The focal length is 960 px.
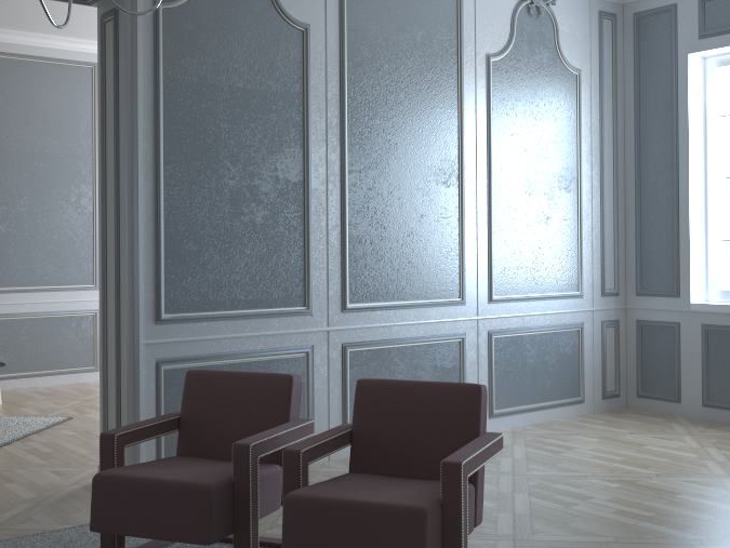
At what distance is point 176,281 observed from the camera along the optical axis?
14.3ft

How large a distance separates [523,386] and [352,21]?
92.7 inches

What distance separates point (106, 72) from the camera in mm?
4369

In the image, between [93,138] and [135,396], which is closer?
[135,396]

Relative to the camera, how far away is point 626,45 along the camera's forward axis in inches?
243

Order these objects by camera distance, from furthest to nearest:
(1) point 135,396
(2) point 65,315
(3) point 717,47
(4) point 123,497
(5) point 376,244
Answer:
(2) point 65,315 → (3) point 717,47 → (5) point 376,244 → (1) point 135,396 → (4) point 123,497

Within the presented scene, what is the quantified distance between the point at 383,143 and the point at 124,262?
1529mm

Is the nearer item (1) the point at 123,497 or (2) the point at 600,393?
(1) the point at 123,497

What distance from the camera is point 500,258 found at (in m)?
5.56

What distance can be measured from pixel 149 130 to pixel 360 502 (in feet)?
7.27

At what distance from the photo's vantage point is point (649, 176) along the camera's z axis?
6066mm

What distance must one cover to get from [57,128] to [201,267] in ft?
12.6

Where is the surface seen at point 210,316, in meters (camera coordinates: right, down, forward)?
(-0.71, 0.19, 4.44)

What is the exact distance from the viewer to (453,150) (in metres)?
5.33

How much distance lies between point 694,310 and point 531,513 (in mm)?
2508

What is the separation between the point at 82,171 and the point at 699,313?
4.88 m

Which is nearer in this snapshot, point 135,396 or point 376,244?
point 135,396

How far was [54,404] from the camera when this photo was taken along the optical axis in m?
6.77

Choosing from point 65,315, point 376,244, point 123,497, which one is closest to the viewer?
point 123,497

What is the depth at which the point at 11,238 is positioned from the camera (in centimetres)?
750

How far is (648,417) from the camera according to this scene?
19.3ft

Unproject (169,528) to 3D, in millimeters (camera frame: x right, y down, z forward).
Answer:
(-595, 774, 2991)

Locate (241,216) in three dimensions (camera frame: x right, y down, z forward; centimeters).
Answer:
(-58, -27, 455)
